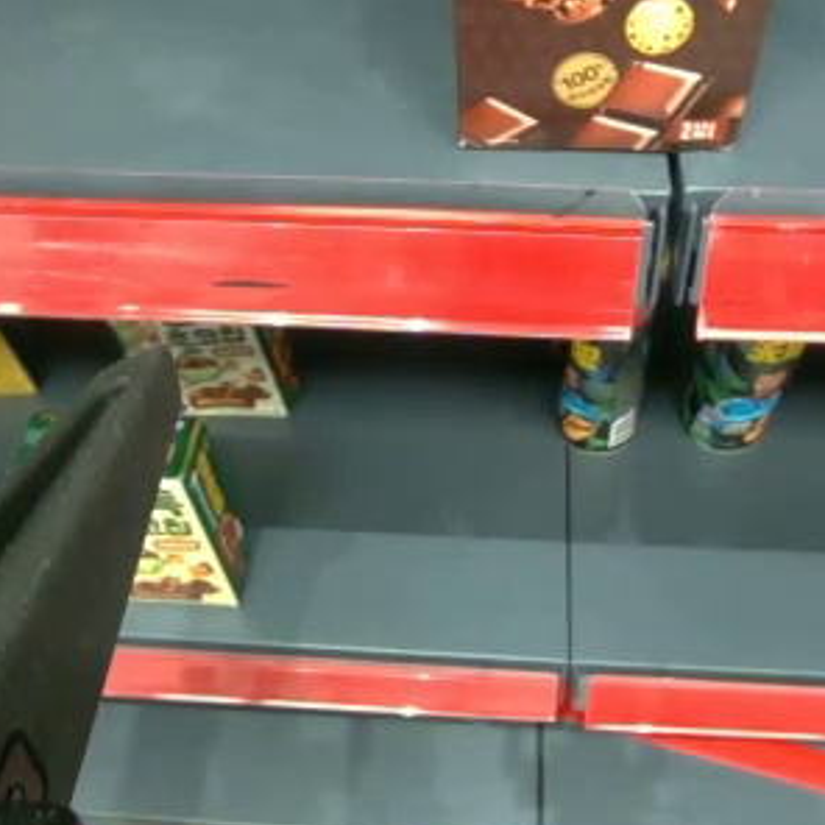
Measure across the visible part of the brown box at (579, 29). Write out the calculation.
Physical size ≈ 9.4 cm
Edges: (458, 29), (765, 29)
Apparent size = 765 − 458 = 307 px
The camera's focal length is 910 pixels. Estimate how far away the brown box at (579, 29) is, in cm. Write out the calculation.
Distance from the camera = focal length × physical size ÷ apparent size = 910 × 9.4 ÷ 307 = 27.9 cm
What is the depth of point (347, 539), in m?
0.615
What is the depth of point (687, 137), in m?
0.304
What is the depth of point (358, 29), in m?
0.338
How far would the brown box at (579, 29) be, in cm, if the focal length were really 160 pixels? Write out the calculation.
Distance from the camera = focal length × physical size ÷ apparent size = 160 × 9.4 ÷ 307 = 4.9 cm
